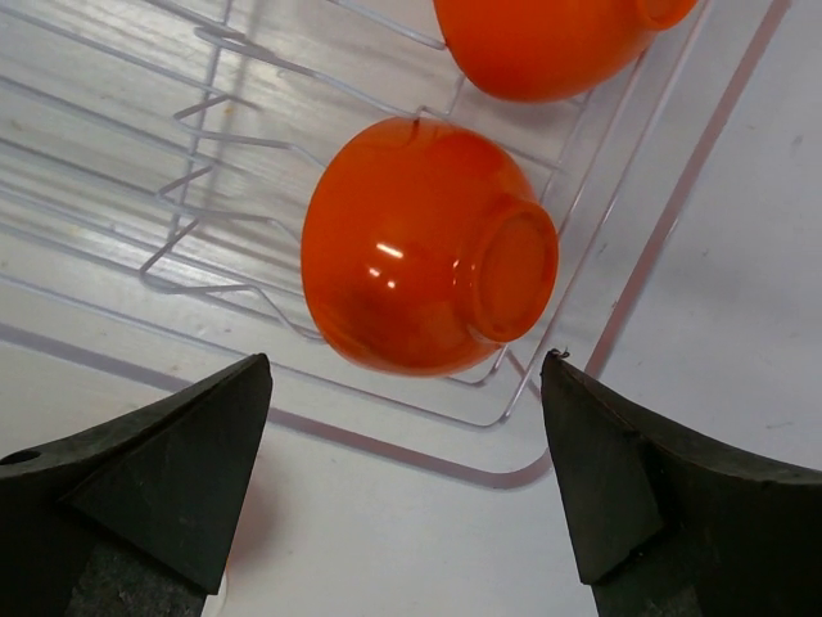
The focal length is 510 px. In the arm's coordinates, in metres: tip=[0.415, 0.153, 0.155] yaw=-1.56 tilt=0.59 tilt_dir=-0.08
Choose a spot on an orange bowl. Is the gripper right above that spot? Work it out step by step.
Orange bowl: pixel (429, 256)
Where the gripper would land: (402, 329)
Gap right in the image ≈ 0.009 m
Gap up in the image ≈ 0.027 m
Image right, in the arm's axes = (cos(yaw), sin(yaw)) = (cos(-1.56), sin(-1.56)) = (0.011, -1.000)
Image up, in the arm's axes = (-sin(yaw), cos(yaw)) = (1.000, 0.011)
Move = gap right × image right + gap up × image up = 0.009 × (0.011, -1.000) + 0.027 × (1.000, 0.011) = (0.027, -0.009) m
Target = tip + move = (0.415, 0.153) + (0.027, -0.009) = (0.442, 0.144) m
Length of the move = √(0.027² + (-0.009)²) = 0.028 m
Lined up (within 0.02 m)? 0.028 ≥ 0.02, so no
